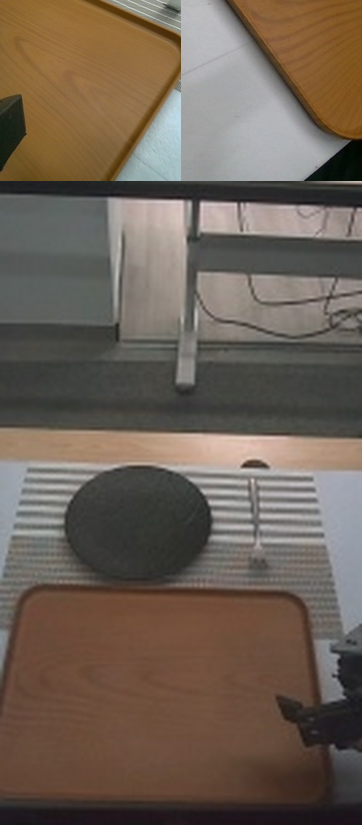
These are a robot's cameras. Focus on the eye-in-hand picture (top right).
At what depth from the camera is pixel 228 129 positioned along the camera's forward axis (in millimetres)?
180

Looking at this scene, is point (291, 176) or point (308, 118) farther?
point (308, 118)

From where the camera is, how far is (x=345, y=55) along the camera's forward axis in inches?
9.43

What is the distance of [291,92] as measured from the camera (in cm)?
21.1

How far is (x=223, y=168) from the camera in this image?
0.168m

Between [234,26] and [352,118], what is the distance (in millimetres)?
119

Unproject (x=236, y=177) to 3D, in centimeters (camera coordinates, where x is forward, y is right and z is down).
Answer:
(16.9, -2.3, 5.5)

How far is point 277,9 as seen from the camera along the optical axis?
0.233 m

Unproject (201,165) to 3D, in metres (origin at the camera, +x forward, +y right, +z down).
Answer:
(0.164, -0.044, 0.047)

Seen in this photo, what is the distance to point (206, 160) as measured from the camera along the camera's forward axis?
0.544ft

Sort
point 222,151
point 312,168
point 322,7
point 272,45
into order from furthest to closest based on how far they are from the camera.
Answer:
point 322,7 → point 272,45 → point 312,168 → point 222,151

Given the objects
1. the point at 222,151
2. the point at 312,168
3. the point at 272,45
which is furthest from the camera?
the point at 272,45

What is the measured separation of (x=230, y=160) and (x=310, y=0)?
0.164m

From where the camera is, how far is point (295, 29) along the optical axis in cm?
23.1

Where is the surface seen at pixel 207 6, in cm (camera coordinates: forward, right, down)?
(21.4, -5.4, -7.0)

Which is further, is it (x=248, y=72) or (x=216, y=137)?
(x=248, y=72)

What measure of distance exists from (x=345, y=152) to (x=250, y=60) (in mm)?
99

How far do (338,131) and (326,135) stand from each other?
0.012 m

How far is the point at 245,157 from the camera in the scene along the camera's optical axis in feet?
0.579

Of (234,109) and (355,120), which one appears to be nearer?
(234,109)

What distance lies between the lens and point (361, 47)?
251mm

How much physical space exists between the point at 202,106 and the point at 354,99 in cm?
12.2

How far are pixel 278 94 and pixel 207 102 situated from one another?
0.055m
